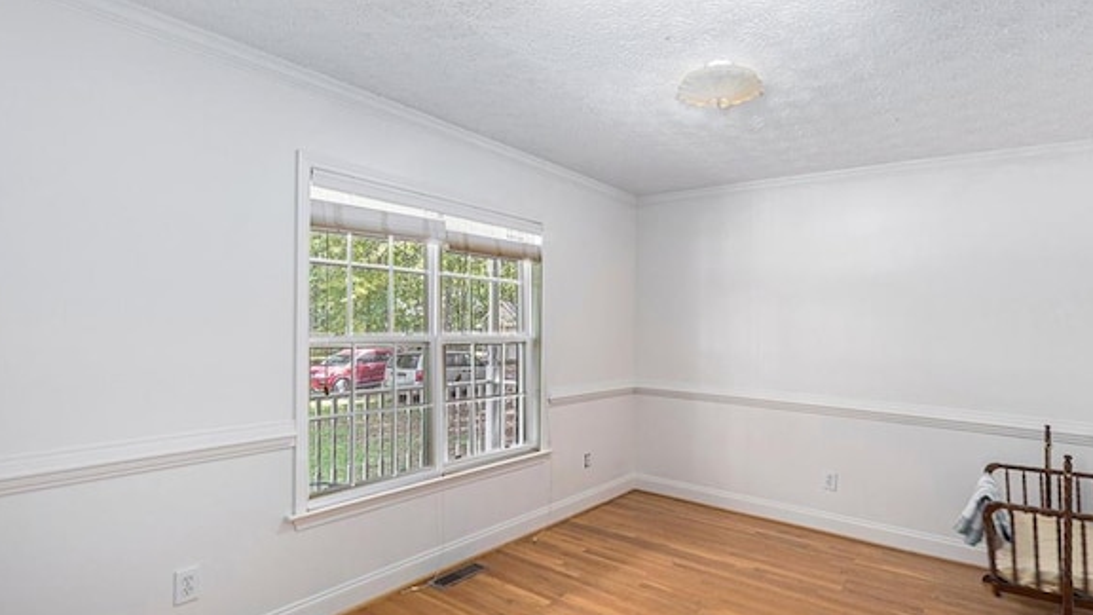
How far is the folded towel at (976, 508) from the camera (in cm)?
251.6
